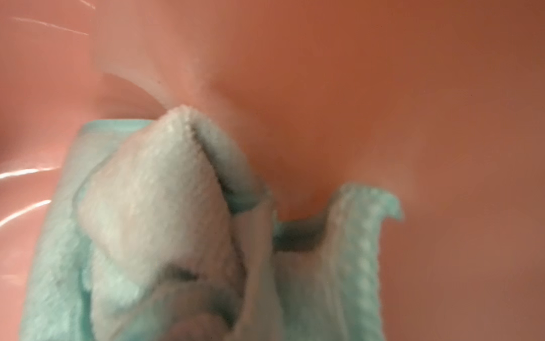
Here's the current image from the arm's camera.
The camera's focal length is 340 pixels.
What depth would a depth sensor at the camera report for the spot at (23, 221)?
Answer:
around 108 millimetres
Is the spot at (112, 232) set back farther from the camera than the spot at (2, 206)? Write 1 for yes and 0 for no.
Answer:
0
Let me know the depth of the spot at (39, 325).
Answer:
around 90 millimetres
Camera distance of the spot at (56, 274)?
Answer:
around 91 millimetres
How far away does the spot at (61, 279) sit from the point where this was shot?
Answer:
around 92 millimetres
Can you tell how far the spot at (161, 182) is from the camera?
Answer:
around 82 millimetres
